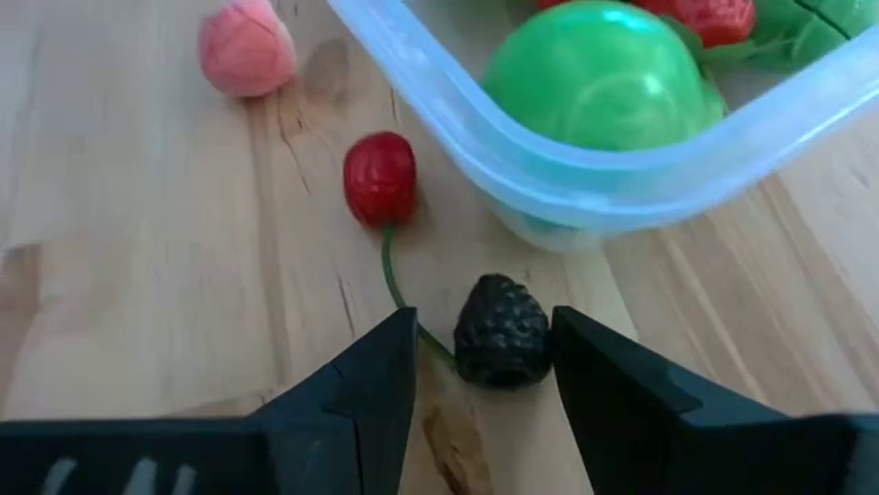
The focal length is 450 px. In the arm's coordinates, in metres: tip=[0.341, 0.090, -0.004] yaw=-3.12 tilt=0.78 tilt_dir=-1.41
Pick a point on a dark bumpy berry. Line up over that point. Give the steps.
Dark bumpy berry: at (501, 330)
Going straight down, the gripper lands at: (487, 324)
Gap right in the image ≈ 0.004 m
Gap up in the image ≈ -0.003 m
Image right, in the arm's axes = (cos(yaw), sin(yaw)) = (cos(-3.12), sin(-3.12)) = (-1.000, -0.022)
Image up, in the arm's axes = (-sin(yaw), cos(yaw)) = (0.022, -1.000)
Move = gap right × image right + gap up × image up = 0.004 × (-1.000, -0.022) + (-0.003) × (0.022, -1.000) = (-0.004, 0.003) m
New position = tip + move = (0.341, 0.090) + (-0.004, 0.003) = (0.337, 0.093) m
Distance to move = √((-0.004)² + 0.003²) = 0.005 m
Lined up before moving (within 0.02 m)? 0.005 < 0.02, so yes
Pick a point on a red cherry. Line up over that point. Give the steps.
Red cherry: at (381, 179)
Going straight down, the gripper lands at: (487, 324)
Gap right in the image ≈ -0.025 m
Gap up in the image ≈ 0.037 m
Image right, in the arm's axes = (cos(yaw), sin(yaw)) = (cos(-3.12), sin(-3.12)) = (-1.000, -0.022)
Image up, in the arm's axes = (-sin(yaw), cos(yaw)) = (0.022, -1.000)
Move = gap right × image right + gap up × image up = -0.025 × (-1.000, -0.022) + 0.037 × (0.022, -1.000) = (0.026, -0.036) m
New position = tip + move = (0.341, 0.090) + (0.026, -0.036) = (0.367, 0.054) m
Distance to move = √(0.026² + (-0.036)²) = 0.044 m
Lined up before moving (within 0.02 m)? 0.044 ≥ 0.02, so no
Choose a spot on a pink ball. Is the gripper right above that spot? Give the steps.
Pink ball: at (247, 50)
Going straight down, the gripper lands at: (487, 324)
Gap right in the image ≈ -0.068 m
Gap up in the image ≈ 0.081 m
Image right, in the arm's axes = (cos(yaw), sin(yaw)) = (cos(-3.12), sin(-3.12)) = (-1.000, -0.022)
Image up, in the arm's axes = (-sin(yaw), cos(yaw)) = (0.022, -1.000)
Move = gap right × image right + gap up × image up = -0.068 × (-1.000, -0.022) + 0.081 × (0.022, -1.000) = (0.070, -0.080) m
New position = tip + move = (0.341, 0.090) + (0.070, -0.080) = (0.411, 0.010) m
Distance to move = √(0.070² + (-0.080)²) = 0.106 m
Lined up (within 0.02 m)? 0.106 ≥ 0.02, so no
